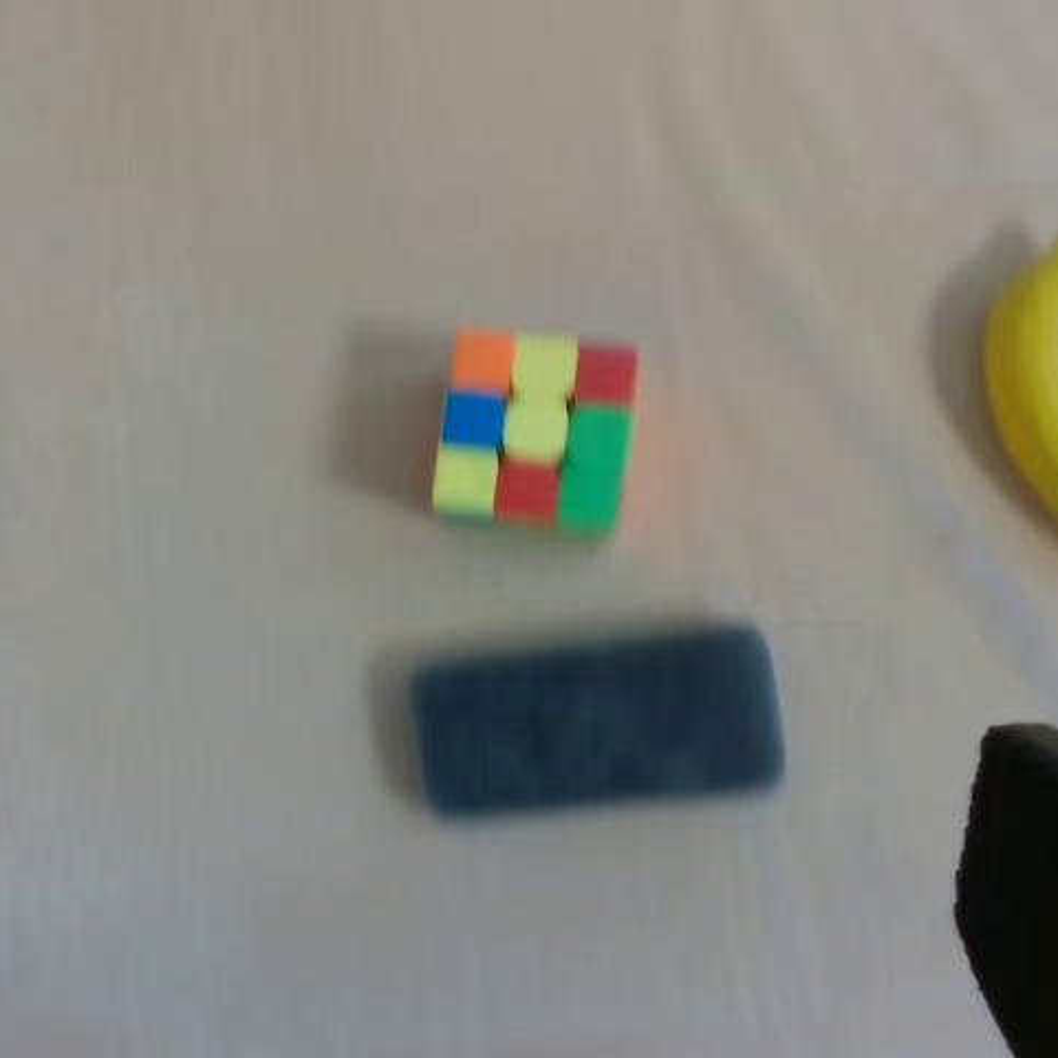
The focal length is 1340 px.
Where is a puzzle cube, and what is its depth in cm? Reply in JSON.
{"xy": [536, 417], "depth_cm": 39.4}
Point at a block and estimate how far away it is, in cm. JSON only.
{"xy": [472, 419], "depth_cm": 39.5}
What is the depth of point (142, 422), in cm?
46.5
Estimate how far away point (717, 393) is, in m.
0.447
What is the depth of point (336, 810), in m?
0.451
